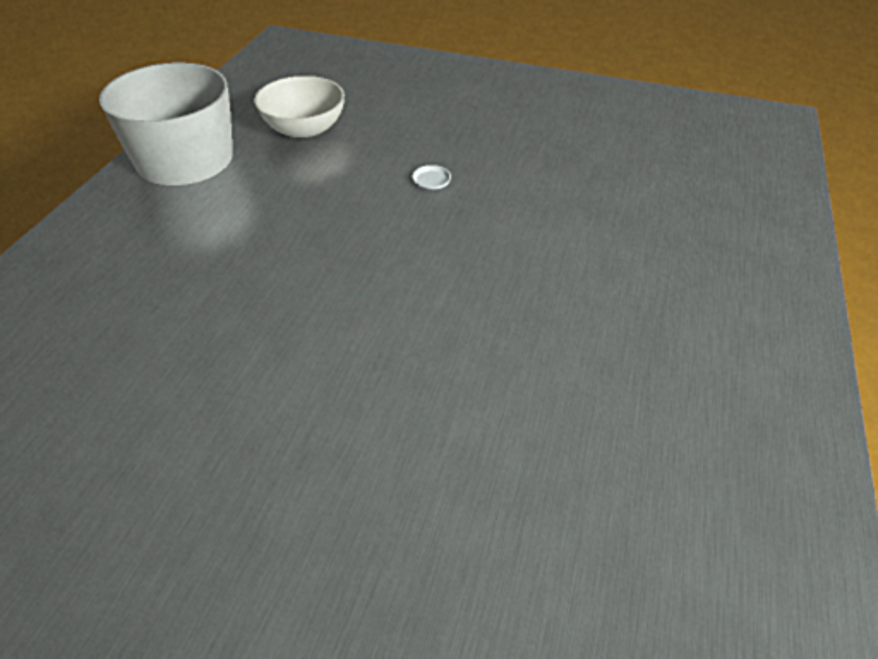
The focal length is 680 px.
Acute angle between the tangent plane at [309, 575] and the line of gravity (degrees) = 90
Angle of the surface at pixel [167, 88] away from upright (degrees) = 7
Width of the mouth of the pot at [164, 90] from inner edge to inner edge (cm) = 15.3
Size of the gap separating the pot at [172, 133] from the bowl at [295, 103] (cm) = 4.1
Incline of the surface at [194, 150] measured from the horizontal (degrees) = 82
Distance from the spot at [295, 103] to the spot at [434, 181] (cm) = 28.1
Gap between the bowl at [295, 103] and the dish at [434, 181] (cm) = 15.1
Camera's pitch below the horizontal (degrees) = 46
